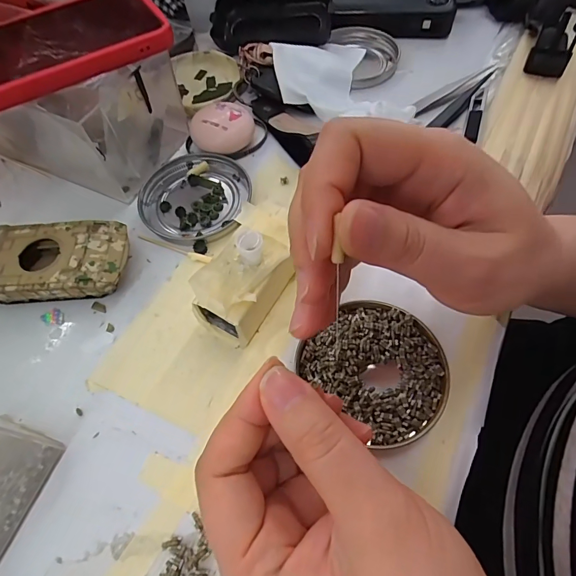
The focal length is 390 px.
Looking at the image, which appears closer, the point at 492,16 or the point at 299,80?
the point at 299,80

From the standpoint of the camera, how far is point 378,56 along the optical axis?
0.359 meters

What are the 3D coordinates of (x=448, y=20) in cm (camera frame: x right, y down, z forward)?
(14.6, -24.3, 35.1)

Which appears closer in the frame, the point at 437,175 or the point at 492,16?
the point at 437,175

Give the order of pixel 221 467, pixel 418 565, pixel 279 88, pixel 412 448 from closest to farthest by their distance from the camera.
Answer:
pixel 418 565
pixel 221 467
pixel 412 448
pixel 279 88

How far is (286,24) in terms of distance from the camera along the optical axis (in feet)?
1.217

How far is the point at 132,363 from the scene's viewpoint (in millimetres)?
225

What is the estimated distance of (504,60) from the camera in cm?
34.8

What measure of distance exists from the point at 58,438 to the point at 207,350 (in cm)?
8.9

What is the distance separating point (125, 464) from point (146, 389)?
39 mm

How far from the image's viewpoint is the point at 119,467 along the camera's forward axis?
198 mm

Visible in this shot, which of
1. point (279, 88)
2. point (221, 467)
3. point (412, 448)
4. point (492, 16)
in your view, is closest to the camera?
point (221, 467)

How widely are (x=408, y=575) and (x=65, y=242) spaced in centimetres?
24.4

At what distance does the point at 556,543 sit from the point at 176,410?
0.755 feet

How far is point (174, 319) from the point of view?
0.237 meters

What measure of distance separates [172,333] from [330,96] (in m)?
0.233

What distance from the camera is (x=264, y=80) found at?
322 millimetres

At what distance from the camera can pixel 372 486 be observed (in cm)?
11.6

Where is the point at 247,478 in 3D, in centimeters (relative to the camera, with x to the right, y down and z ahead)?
(-1.4, 6.6, 13.4)

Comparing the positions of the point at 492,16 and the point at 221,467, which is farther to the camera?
the point at 492,16

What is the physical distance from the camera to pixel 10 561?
0.595 feet

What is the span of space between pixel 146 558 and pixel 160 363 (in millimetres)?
93

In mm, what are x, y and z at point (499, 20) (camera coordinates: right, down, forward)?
(203, -257, 370)
